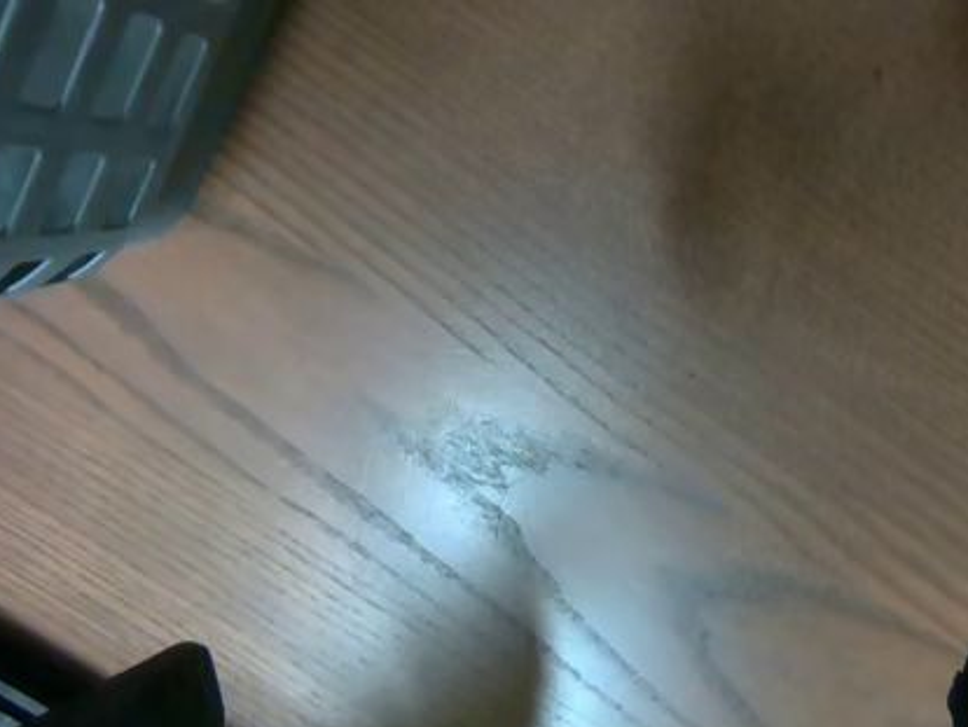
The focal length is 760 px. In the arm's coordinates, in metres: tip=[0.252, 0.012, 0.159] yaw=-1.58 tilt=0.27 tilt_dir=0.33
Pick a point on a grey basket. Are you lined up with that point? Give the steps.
Grey basket: at (29, 115)
Where the gripper would land: (621, 424)
Offset right in the picture ≈ -0.123 m
Offset up in the picture ≈ 0.083 m
Picture right, in the arm's axes = (cos(yaw), sin(yaw)) = (cos(-1.58), sin(-1.58)) = (-0.009, -1.000)
Picture up, in the arm's axes = (-sin(yaw), cos(yaw)) = (1.000, -0.009)
Move = offset right × picture right + offset up × picture up = -0.123 × (-0.009, -1.000) + 0.083 × (1.000, -0.009) = (0.084, 0.122) m
New position = tip + move = (0.252, 0.012) + (0.084, 0.122) = (0.336, 0.134) m
Length of the move = √(0.084² + 0.122²) = 0.148 m
Lined up (within 0.02 m)? 0.148 ≥ 0.02, so no
